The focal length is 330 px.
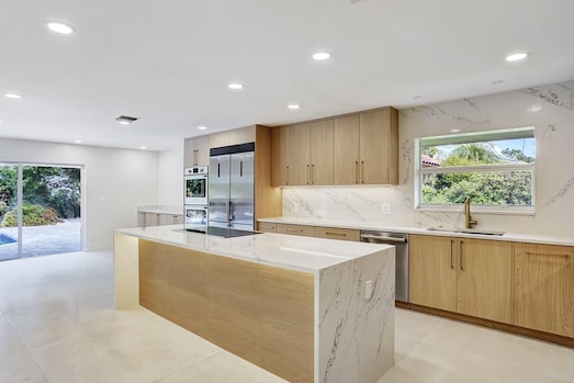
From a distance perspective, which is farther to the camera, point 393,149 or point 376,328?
point 393,149

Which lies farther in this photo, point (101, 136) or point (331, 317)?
point (101, 136)

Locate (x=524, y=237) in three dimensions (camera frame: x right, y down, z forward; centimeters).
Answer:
(216, 42, 309)

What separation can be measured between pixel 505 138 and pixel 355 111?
171 cm

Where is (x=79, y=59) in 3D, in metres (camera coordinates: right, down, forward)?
(-1.62, -1.03, 2.58)

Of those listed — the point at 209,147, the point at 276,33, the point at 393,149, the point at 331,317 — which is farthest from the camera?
the point at 209,147

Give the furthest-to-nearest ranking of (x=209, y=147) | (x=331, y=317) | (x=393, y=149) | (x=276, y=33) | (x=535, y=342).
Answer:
(x=209, y=147) → (x=393, y=149) → (x=535, y=342) → (x=276, y=33) → (x=331, y=317)

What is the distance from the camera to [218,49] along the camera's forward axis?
2.45 metres

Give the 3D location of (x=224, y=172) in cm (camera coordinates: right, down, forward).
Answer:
(-106, -32, 562)

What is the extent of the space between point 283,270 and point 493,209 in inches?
106

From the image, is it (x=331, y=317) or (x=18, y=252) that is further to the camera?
(x=18, y=252)

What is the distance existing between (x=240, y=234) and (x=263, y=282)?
84 centimetres

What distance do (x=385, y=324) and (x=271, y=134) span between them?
366 centimetres

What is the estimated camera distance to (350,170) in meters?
4.45

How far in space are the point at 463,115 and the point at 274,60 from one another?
95.3 inches

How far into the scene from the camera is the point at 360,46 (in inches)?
94.6

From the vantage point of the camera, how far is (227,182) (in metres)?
5.56

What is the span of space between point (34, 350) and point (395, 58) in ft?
12.1

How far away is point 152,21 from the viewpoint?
2.03 metres

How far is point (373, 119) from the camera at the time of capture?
4.25 meters

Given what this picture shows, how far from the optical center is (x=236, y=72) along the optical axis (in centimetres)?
293

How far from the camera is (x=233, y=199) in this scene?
547cm

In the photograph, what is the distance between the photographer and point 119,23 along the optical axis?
2.04m
